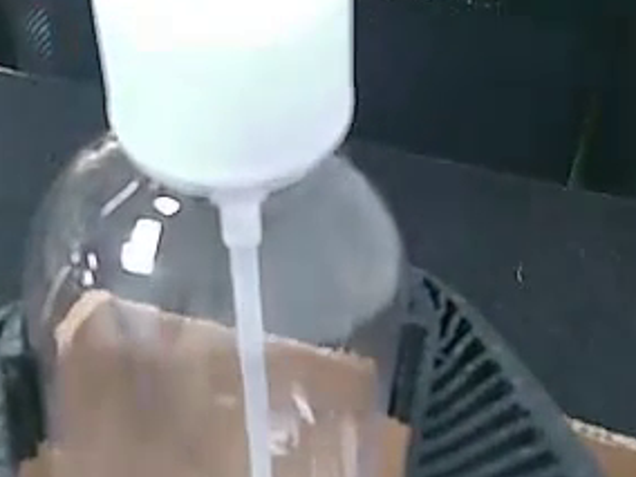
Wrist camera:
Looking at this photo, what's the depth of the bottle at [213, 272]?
10.6 cm
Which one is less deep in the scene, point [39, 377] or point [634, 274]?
point [39, 377]
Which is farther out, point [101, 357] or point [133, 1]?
point [101, 357]
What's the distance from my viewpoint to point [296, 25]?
9.1 cm
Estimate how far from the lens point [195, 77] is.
9.2 cm
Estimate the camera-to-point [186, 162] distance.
9.9 cm
